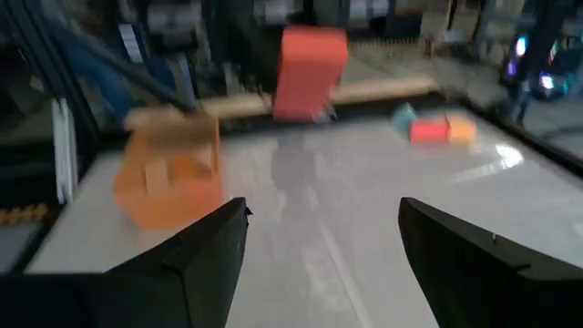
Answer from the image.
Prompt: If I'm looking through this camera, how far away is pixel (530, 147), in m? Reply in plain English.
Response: Looking through the camera, pixel (530, 147) is about 0.491 m away.

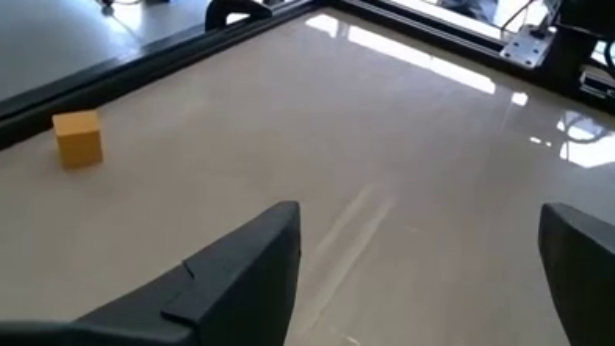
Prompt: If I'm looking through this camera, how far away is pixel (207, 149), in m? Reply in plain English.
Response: Looking through the camera, pixel (207, 149) is about 0.462 m away.

